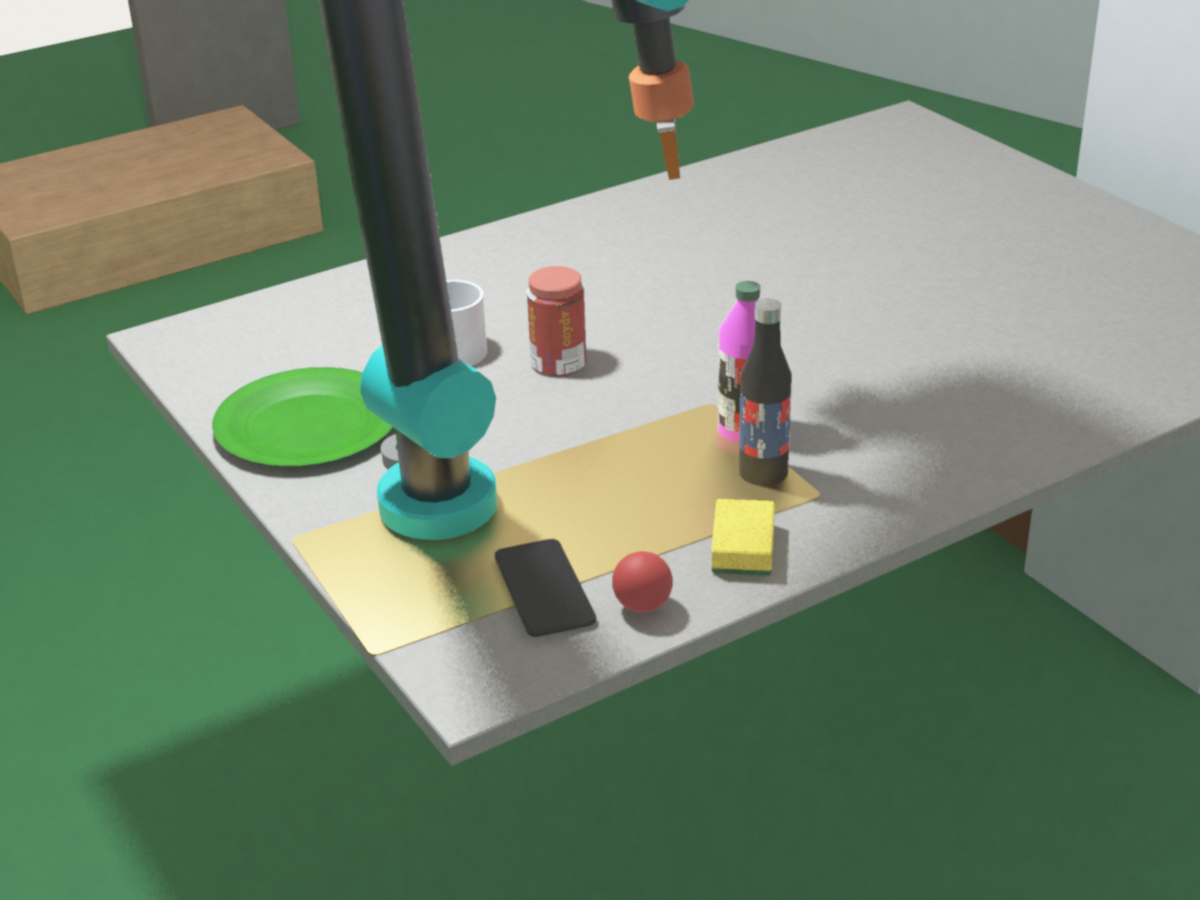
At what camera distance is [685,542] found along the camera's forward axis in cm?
200.9

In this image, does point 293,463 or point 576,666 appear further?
point 293,463

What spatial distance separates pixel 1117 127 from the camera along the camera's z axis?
9.338ft

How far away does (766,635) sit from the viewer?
3280mm

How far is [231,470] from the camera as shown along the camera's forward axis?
2164mm

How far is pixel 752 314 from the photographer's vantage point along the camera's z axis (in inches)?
82.78

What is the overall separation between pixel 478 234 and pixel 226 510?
122.9cm

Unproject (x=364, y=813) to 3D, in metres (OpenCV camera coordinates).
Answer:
(-0.393, 0.607, 2.917)

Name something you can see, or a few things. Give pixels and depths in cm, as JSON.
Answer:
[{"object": "plate", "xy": [298, 418], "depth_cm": 225.5}, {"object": "bottle", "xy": [765, 402], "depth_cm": 203.7}]

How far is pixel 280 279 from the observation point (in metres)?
4.554

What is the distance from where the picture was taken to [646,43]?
200.4cm

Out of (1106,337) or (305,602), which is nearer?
(1106,337)

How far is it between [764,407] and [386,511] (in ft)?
1.499

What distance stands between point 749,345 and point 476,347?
428mm

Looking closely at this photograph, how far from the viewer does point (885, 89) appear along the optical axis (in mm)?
5545

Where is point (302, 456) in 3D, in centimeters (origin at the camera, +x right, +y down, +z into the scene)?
(-36.9, 0.8, 216.6)

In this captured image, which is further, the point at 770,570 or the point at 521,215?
the point at 521,215

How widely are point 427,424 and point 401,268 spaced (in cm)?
18.4
